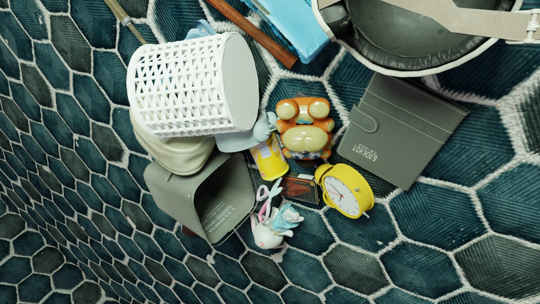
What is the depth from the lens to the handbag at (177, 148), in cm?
91.5
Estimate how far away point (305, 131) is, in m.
0.708
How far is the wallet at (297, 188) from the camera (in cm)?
91.7
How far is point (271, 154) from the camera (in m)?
0.837
